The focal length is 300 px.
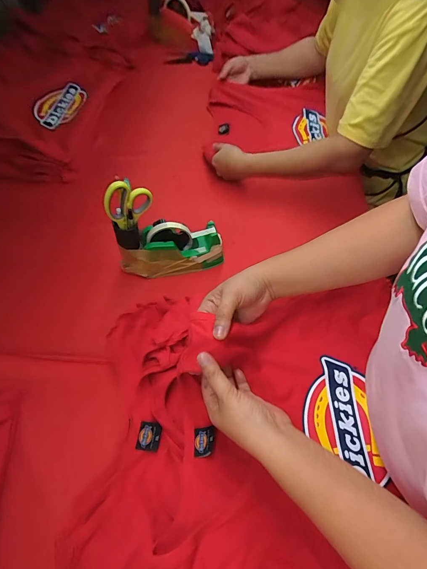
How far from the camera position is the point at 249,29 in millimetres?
1171

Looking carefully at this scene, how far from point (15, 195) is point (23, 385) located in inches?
18.94

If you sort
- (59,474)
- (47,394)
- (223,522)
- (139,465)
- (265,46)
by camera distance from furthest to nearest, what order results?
(265,46) → (47,394) → (59,474) → (139,465) → (223,522)

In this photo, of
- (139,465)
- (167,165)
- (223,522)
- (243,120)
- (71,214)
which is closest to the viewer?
(223,522)

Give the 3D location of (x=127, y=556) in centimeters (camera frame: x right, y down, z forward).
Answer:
(-10.1, 32.0, 32.5)

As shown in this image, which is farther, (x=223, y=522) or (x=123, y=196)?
(x=123, y=196)

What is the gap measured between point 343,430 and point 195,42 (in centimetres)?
130.2

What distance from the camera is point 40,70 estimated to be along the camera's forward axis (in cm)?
103.6

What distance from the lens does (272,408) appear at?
13.52 inches

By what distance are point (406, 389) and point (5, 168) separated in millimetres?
937

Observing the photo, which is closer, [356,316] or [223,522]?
[223,522]

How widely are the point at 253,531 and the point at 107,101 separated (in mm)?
1132

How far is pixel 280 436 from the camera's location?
295 millimetres

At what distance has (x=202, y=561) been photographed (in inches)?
11.87

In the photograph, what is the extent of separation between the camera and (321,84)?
996 mm

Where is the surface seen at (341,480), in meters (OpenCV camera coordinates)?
(0.126, 0.194, 0.261)

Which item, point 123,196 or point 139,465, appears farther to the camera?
point 123,196

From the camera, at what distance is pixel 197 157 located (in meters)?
0.89

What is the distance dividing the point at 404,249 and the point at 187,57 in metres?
1.11

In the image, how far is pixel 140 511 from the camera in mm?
368

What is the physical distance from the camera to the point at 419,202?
0.35 m

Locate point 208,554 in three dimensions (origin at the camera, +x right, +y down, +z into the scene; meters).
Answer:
(-0.007, 0.310, 0.306)

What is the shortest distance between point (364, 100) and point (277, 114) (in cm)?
40.9
